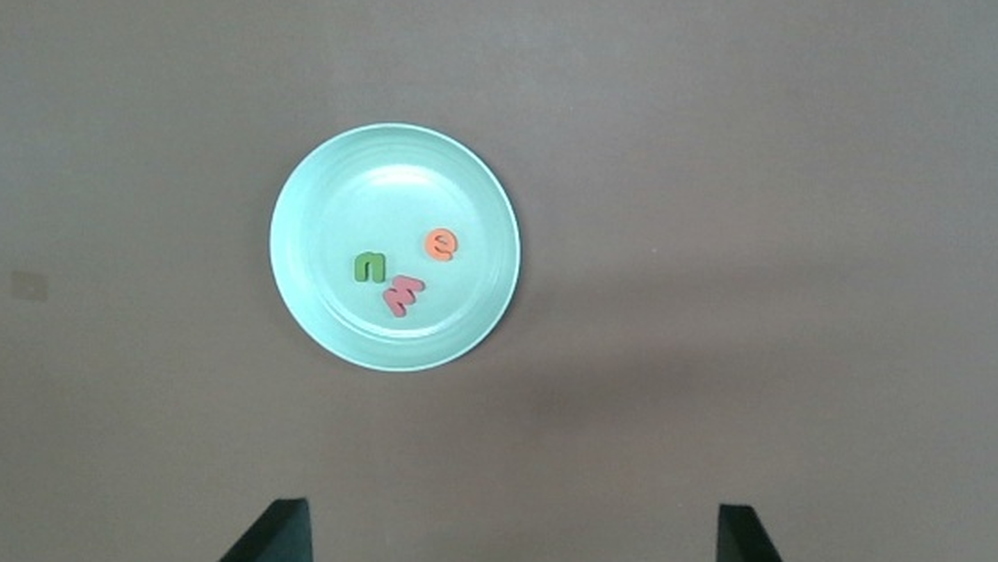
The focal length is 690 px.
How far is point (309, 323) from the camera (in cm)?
55.7
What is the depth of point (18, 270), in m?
0.577
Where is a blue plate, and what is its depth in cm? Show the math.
Position in the image: (392, 241)
Edge pixels: (271, 247), (519, 247)
Span in pixels = 519 − 271 = 248 px
Real span ≈ 19.7 cm
Distance = focal length × real span ÷ span in pixels = 690 × 19.7 ÷ 248 = 54.8 cm
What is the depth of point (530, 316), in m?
0.580
